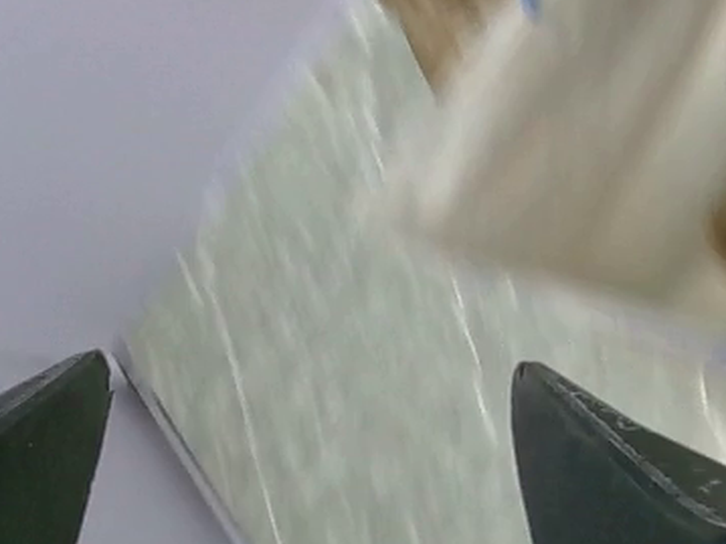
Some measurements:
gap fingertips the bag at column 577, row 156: 31 centimeters.
